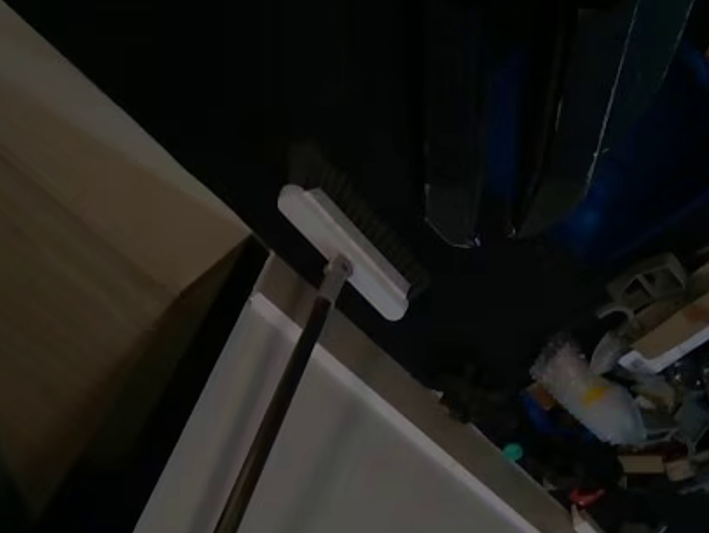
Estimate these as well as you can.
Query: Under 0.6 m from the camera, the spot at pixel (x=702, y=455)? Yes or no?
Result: no
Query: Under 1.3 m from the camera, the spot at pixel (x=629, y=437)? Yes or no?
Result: yes
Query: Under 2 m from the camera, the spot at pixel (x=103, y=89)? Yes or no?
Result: yes
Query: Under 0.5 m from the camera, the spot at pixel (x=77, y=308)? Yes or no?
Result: no
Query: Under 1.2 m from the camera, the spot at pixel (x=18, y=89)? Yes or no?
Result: yes
